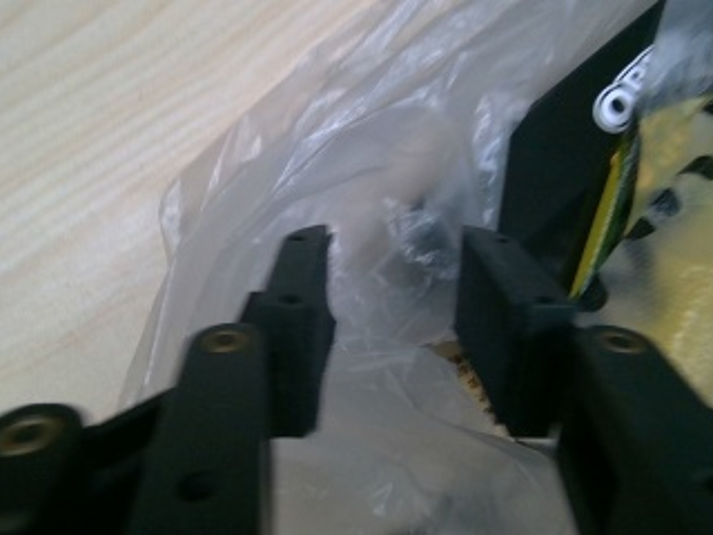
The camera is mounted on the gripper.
[request] Compared with the black card seen at [558, 157], is pixel [3, 123] closer to the camera? Reply YES or NO.
[reply] NO.
[request] In this picture, how far from the camera is pixel [633, 45] in centimeters? Tell me briefly.
[reply] The camera is separated from pixel [633, 45] by 14.0cm.
[request] Depth reading at pixel [584, 498] in centimeters? Tell me briefly.
[reply] By my estimate, pixel [584, 498] is 7.0cm from the camera.
[request] Which of pixel [85, 478] or pixel [353, 449] is the shorter distance from the camera? Answer in a sentence.
[reply] Between pixel [85, 478] and pixel [353, 449], the one closer to the camera is pixel [85, 478].
